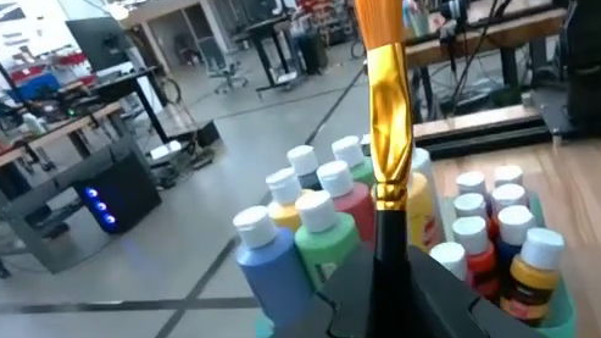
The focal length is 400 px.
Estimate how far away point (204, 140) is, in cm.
408.8
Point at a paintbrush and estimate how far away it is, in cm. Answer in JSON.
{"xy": [384, 3], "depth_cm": 8.7}
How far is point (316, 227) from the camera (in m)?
0.295
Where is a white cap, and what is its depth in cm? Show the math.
Pixel: (254, 226)
Endpoints: (246, 208), (264, 244)
Apparent size = √((264 - 246)² + (244 - 208)²) = 40 px
Actual size ≈ 3.2 cm
Depth = focal length × actual size / apparent size = 400 × 3.2 / 40 = 32.0 cm
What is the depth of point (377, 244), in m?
0.095
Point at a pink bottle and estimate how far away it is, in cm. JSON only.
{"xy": [349, 192], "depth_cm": 33.8}
